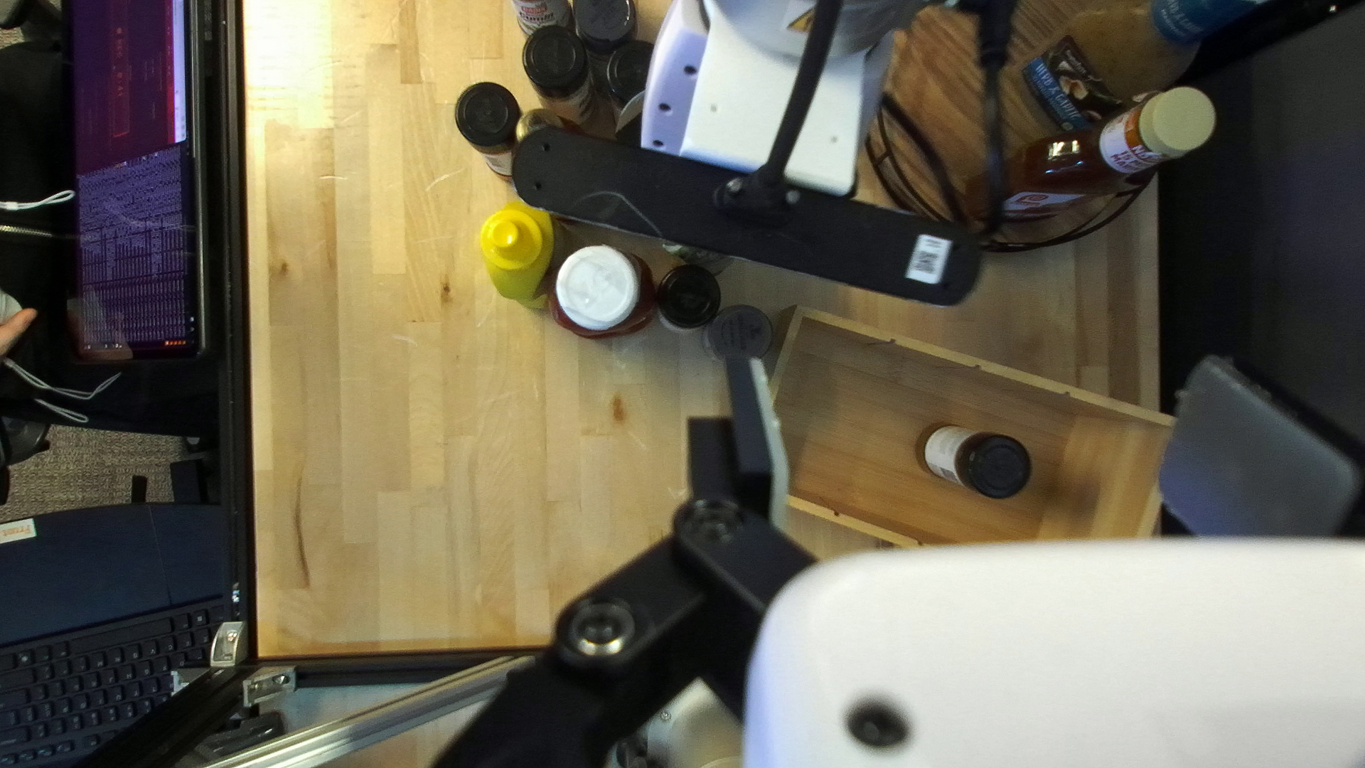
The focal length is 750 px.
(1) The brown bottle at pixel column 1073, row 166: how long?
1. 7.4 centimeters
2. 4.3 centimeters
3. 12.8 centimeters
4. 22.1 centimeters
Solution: 3. 12.8 centimeters
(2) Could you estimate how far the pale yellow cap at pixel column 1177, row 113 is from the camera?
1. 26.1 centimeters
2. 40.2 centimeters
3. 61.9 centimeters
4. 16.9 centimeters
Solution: 2. 40.2 centimeters
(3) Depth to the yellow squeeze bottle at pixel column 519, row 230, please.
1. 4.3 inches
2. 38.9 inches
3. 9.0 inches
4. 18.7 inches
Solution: 4. 18.7 inches
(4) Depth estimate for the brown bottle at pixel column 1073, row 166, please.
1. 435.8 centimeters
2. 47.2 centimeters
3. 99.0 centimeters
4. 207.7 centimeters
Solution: 2. 47.2 centimeters
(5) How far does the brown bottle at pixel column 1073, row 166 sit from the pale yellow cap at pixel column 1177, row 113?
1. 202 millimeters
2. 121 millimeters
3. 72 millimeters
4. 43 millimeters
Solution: 3. 72 millimeters
